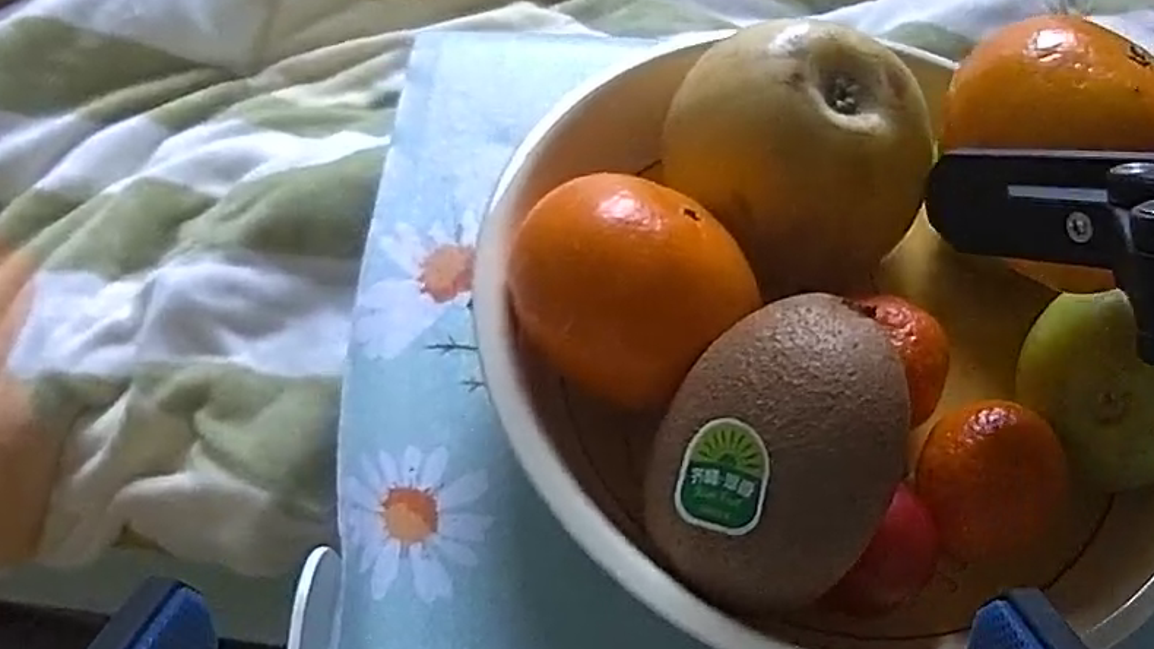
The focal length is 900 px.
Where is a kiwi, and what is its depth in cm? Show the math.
Location: (785, 436)
Edge pixels: (702, 595), (857, 312)
Span in the image = sqrt((857 - 702)^2 + (595 - 312)^2) = 323 px
Real span ≈ 6.2 cm
Distance = focal length * real span / span in the image = 900 * 6.2 / 323 = 17.3 cm
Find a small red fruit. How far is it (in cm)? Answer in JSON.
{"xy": [890, 575], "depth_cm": 17.5}
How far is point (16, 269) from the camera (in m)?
0.46
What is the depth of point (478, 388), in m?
0.23
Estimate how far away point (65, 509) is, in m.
0.43
